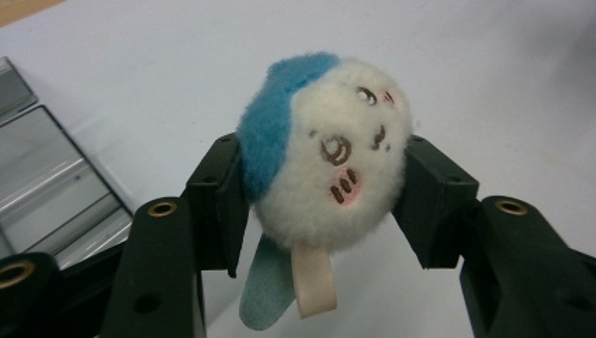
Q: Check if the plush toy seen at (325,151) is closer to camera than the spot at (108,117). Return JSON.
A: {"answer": true}
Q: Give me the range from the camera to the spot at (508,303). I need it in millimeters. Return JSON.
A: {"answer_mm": 54}
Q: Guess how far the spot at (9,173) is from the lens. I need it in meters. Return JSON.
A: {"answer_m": 0.193}
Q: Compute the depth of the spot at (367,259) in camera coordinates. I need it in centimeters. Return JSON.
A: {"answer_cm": 17.1}
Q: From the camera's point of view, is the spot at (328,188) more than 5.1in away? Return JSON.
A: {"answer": false}
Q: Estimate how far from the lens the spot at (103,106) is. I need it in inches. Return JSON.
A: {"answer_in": 9.0}
